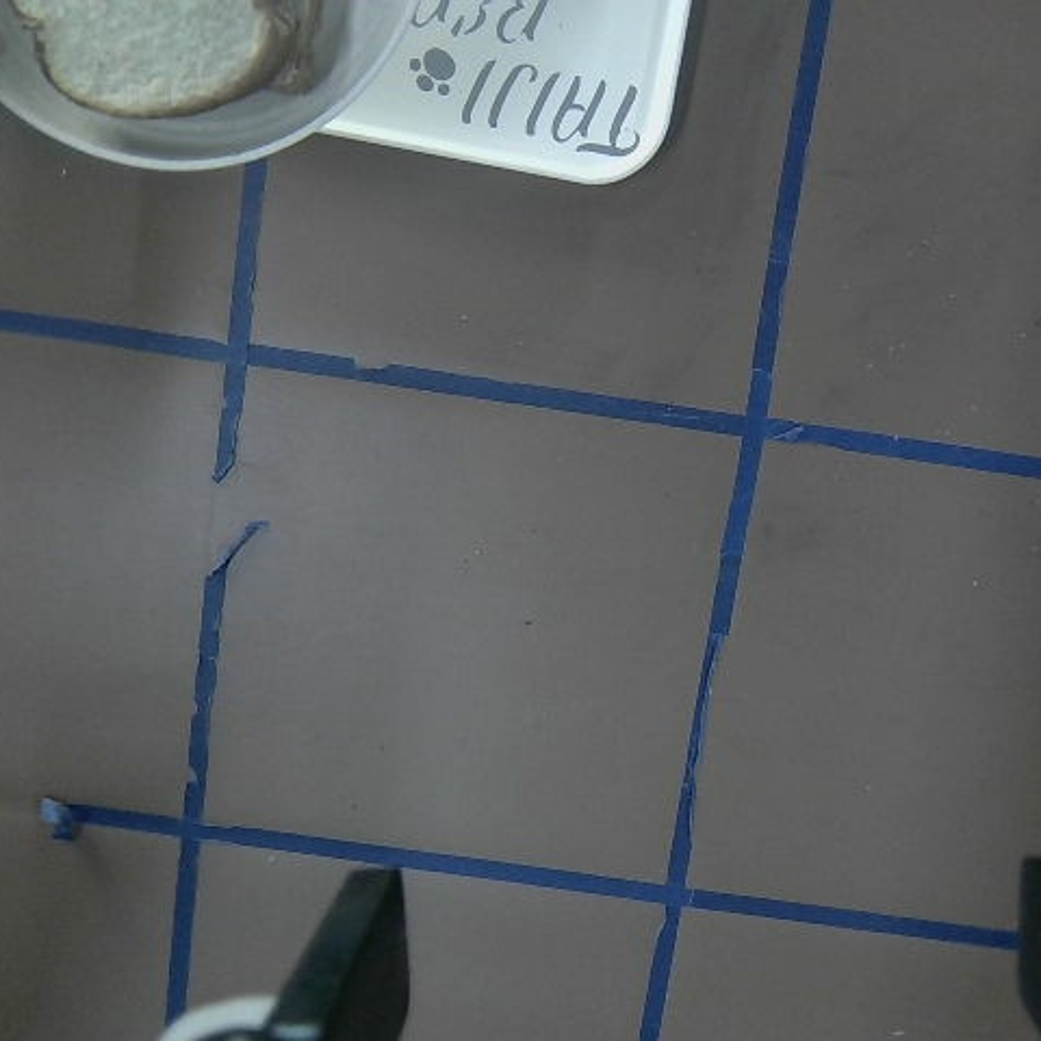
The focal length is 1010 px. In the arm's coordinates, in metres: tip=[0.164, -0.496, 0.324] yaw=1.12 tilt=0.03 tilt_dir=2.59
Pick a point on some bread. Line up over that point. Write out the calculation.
Bread: pixel (122, 55)
Going straight down, the gripper lands at: (656, 586)
Gap right in the image ~ -0.177 m
Gap up in the image ~ 0.203 m
Image right, in the arm's axes = (cos(yaw), sin(yaw)) = (cos(1.12), sin(1.12)) = (0.436, 0.900)
Image up, in the arm's axes = (-sin(yaw), cos(yaw)) = (-0.900, 0.436)
Move = gap right * image right + gap up * image up = -0.177 * (0.436, 0.900) + 0.203 * (-0.900, 0.436) = (-0.260, -0.071) m
New position = tip + move = (0.164, -0.496) + (-0.260, -0.071) = (-0.096, -0.567) m
Distance to move = sqrt((-0.260)**2 + (-0.071)**2) = 0.270 m
Lined up already (within 0.02 m)? 0.270 >= 0.02, so no
